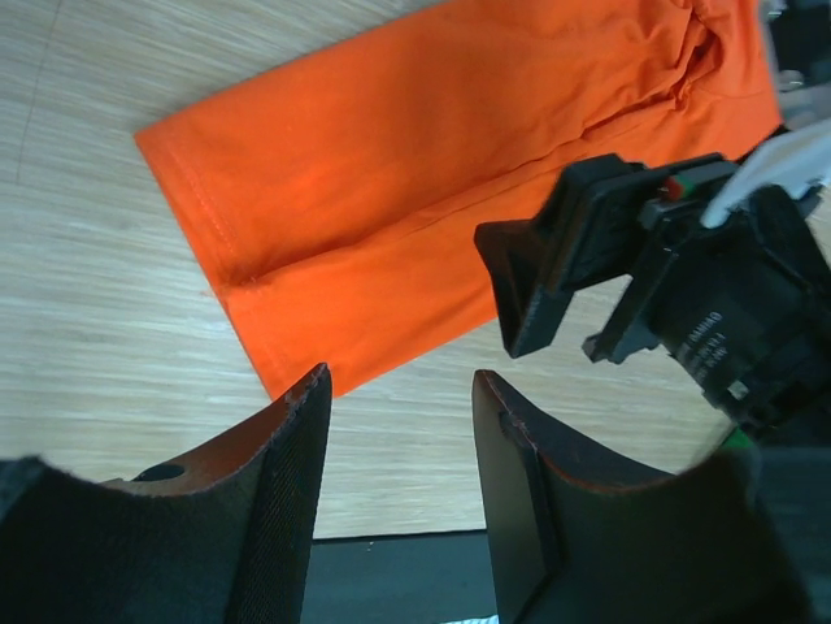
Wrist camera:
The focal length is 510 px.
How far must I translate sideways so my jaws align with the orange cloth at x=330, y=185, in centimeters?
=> left by 4.8
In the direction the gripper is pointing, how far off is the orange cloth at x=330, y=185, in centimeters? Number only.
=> 17.8
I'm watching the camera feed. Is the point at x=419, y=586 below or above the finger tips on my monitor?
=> below
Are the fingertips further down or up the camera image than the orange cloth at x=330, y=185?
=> down
